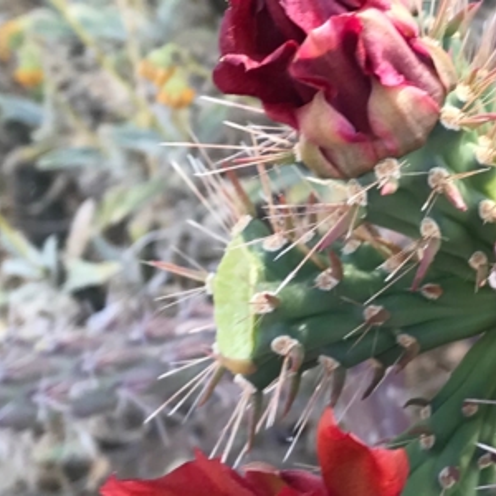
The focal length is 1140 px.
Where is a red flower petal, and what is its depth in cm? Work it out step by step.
Location: (336, 68)
Endpoints: (324, 23), (357, 131)
Span in the image = √((357 - 324)² + (131 - 23)²) = 113 px
Real span ≈ 1.4 cm
Depth = focal length × real span / span in the image = 1140 × 1.4 / 113 = 14.1 cm
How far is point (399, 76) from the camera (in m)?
0.143
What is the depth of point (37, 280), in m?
0.369
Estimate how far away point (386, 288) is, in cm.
16.4
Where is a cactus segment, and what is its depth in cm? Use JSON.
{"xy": [334, 306], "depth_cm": 16.3}
